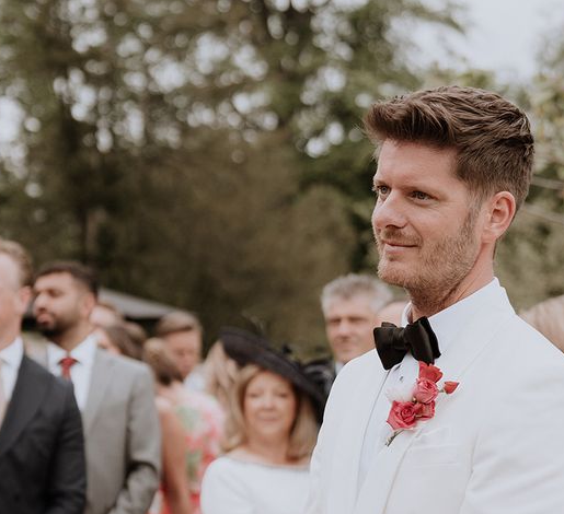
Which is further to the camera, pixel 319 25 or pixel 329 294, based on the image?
pixel 319 25

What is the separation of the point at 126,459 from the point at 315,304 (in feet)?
52.8

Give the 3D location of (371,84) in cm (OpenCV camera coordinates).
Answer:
(206, -396, 2528)

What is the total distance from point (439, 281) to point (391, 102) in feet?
1.19

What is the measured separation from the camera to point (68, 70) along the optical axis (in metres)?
23.2

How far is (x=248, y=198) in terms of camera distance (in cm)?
2122

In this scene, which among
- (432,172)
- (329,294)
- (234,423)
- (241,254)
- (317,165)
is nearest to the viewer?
(432,172)

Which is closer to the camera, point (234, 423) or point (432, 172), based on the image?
point (432, 172)

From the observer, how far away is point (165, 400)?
250 inches

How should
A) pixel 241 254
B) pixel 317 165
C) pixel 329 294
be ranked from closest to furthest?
pixel 329 294
pixel 241 254
pixel 317 165

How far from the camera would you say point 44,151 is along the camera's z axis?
2335cm

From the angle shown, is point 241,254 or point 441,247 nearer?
point 441,247

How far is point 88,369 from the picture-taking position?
5.36 meters

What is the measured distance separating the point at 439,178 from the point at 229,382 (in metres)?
2.64

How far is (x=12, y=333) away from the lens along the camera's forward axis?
4558mm

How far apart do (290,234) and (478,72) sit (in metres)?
15.9

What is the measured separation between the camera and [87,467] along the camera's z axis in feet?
16.2

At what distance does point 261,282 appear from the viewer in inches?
826

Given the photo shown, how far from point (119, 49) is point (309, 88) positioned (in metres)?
4.62

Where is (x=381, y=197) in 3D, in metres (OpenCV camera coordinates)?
(0.20, -0.12, 2.19)

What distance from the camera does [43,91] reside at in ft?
77.2

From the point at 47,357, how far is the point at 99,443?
0.65m

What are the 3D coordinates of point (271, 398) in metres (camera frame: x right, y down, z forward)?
(-0.04, 0.55, 4.30)
